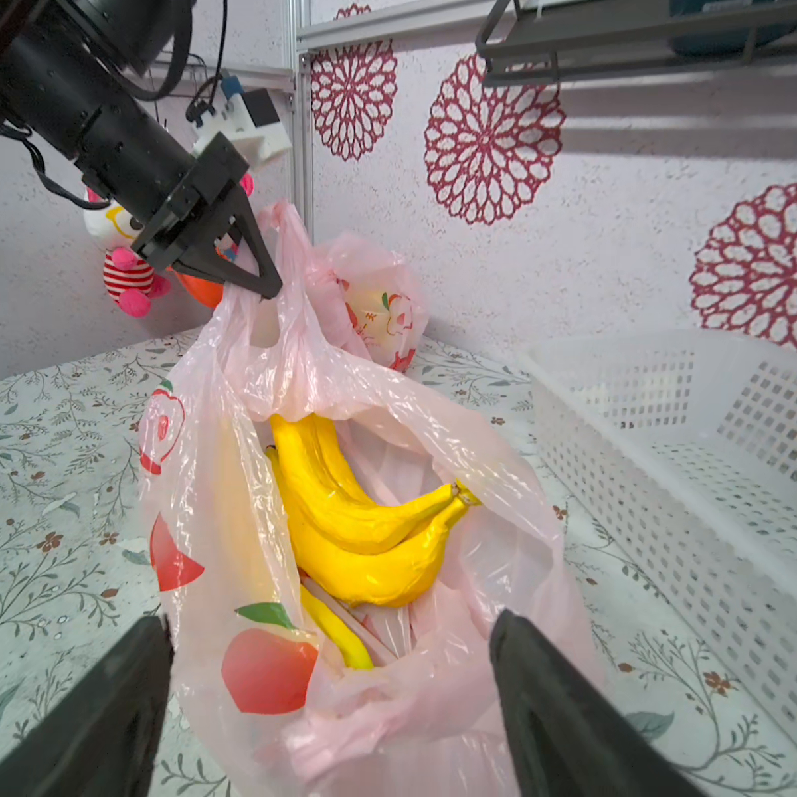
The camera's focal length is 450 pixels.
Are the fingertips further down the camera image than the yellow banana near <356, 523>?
yes
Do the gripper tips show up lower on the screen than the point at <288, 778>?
no
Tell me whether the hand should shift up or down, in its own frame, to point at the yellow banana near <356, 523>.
down
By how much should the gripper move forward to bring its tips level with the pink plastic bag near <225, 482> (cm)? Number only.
16.1
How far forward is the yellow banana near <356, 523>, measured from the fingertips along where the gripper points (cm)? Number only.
15.8
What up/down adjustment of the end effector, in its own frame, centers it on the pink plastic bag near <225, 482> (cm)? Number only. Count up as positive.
-8.4
